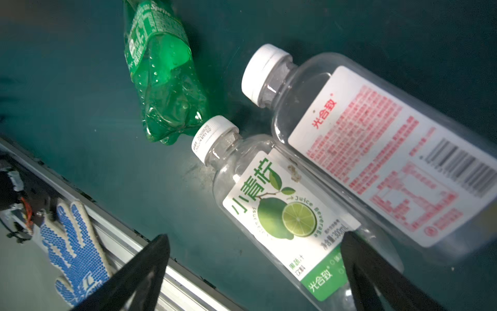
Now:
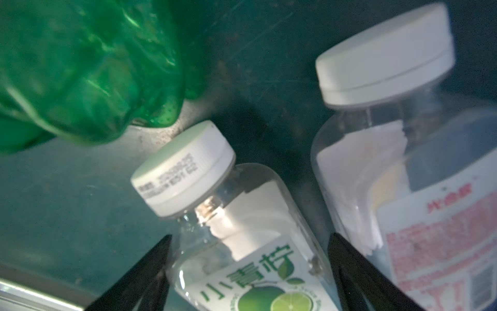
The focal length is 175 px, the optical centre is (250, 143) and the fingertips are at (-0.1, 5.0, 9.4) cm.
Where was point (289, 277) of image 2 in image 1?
[281, 187]
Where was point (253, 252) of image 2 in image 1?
[248, 168]
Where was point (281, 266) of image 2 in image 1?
[270, 177]
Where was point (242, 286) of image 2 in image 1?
[253, 198]
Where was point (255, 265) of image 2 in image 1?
[253, 178]
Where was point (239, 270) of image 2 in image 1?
[245, 183]
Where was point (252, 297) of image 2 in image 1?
[265, 209]
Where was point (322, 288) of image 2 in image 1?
[311, 193]
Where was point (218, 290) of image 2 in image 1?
[241, 204]
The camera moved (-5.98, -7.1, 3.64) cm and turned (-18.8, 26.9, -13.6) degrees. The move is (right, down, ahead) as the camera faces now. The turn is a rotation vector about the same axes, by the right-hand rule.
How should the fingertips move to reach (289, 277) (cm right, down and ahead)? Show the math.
In image 1: (281, 187)
Lens distortion: small
With the camera's turn undone = (281, 187) rotated by (18.8, -26.9, 13.6) degrees = (193, 125)
Shift in y = 125 − 277 = -152 px
Pixels from centre = 125 − 143 = -18 px
Depth = (focal length × move down − pixels from centre × move ahead) ÷ shift = (175 × (-7.1) − (-18) × 3.64) ÷ (-152) = (-1242.5 − (-65.52)) ÷ (-152) = -1176.98 ÷ (-152) = 7.7 cm
Right of the camera ≈ 1.7 cm
Down from the camera ≈ 5.6 cm
From the fingertips = (right, down, depth) − fingertips = (1.7, 5.6, 7.7) − (-0.1, 5.0, 9.4) = (1.8, 0.6, -1.7) cm
Between the fingers? yes
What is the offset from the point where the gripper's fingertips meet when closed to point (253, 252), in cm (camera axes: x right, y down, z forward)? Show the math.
In image 1: (248, 168)
Lens distortion: small
With the camera's turn undone = (248, 168) rotated by (18.8, -26.9, 13.6) degrees = (159, 97)
Shift in y = 97 − 252 = -155 px
Pixels from centre = 97 − 143 = -46 px
Depth = (focal length × move down − pixels from centre × move ahead) ÷ shift = (175 × (-7.1) − (-46) × 3.64) ÷ (-155) = (-1242.5 − (-167.44)) ÷ (-155) = -1075.06 ÷ (-155) = 6.9 cm
Right of the camera ≈ 0.1 cm
Down from the camera ≈ 4.1 cm
From the fingertips = (right, down, depth) − fingertips = (0.1, 4.1, 6.9) − (-0.1, 5.0, 9.4) = (0.2, -0.9, -2.5) cm
Between the fingers? no
